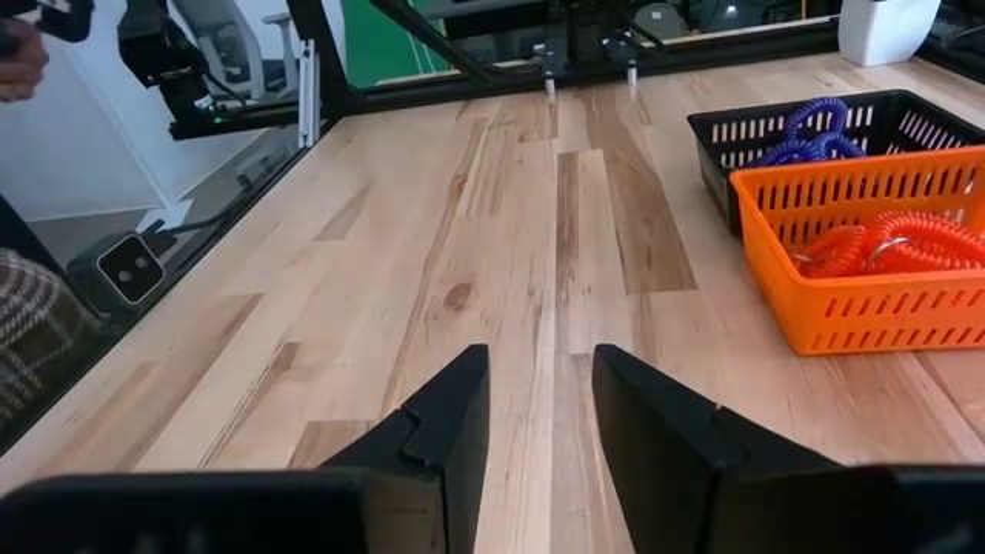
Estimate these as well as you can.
**Question:** I wonder which is closer to the gripper fingertips, the orange-red spring keychains at (x=902, y=243) or the purple spring keychains at (x=808, y=131).
**Answer:** The orange-red spring keychains.

